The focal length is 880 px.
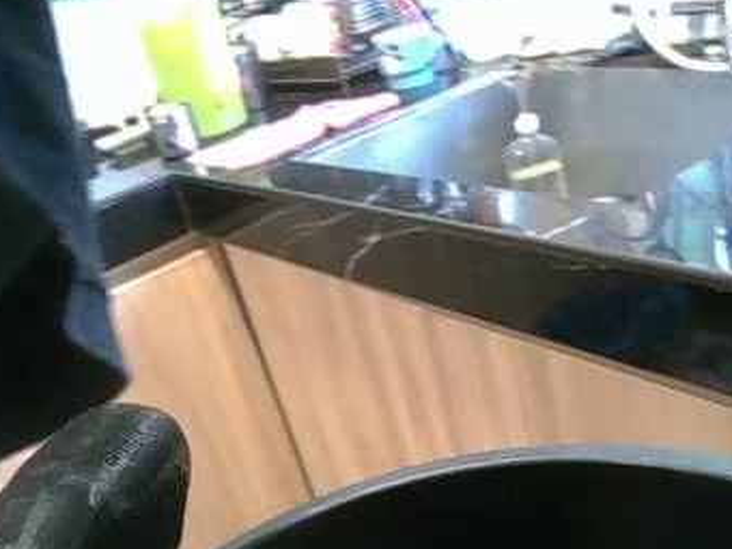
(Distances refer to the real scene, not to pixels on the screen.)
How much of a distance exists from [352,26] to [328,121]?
0.189 m

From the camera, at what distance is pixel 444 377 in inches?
35.74

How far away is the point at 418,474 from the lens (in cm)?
32.0

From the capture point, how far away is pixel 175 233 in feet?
3.950

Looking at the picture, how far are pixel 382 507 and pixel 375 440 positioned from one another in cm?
77.4

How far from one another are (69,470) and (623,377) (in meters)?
0.671

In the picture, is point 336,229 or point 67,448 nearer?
point 67,448

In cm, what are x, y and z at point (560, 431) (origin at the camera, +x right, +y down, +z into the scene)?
(18.1, 14.6, 79.4)

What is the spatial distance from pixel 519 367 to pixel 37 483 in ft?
2.476

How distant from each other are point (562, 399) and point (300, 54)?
0.785m

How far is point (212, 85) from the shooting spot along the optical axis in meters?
1.285

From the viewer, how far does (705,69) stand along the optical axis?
1035 mm

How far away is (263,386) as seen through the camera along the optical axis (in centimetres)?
130.6

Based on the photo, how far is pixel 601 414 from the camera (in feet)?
2.408

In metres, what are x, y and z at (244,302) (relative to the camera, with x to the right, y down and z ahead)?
(-0.168, 0.041, 1.228)

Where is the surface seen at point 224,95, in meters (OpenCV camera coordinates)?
(-0.202, -0.255, 1.303)

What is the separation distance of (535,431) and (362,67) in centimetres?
68.1

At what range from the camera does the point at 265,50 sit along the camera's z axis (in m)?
1.402

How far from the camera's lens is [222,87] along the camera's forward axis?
1299 mm
